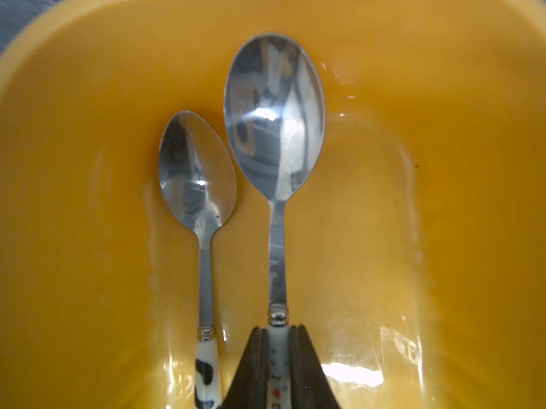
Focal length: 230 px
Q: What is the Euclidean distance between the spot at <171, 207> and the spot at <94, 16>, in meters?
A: 0.067 m
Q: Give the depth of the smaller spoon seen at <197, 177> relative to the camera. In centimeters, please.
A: 10.8 cm
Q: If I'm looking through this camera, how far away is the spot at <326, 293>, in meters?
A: 0.117 m
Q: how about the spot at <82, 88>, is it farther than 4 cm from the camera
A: yes
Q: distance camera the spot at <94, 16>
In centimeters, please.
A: 6.8 cm
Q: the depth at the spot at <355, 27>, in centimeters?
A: 8.0 cm
